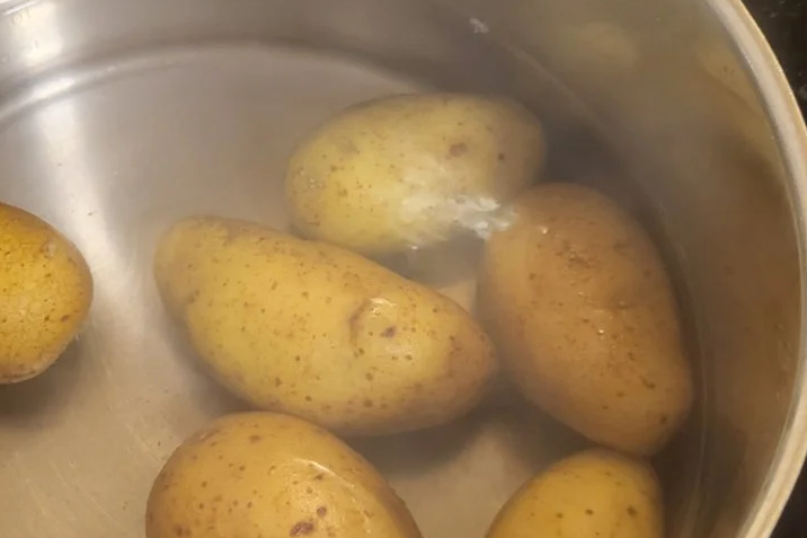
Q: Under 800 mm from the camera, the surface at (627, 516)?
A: yes
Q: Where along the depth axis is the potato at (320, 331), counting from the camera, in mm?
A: 359 mm
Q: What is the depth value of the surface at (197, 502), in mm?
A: 337 mm
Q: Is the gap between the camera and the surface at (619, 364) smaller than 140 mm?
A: no
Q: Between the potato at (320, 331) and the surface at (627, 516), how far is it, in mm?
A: 71 mm
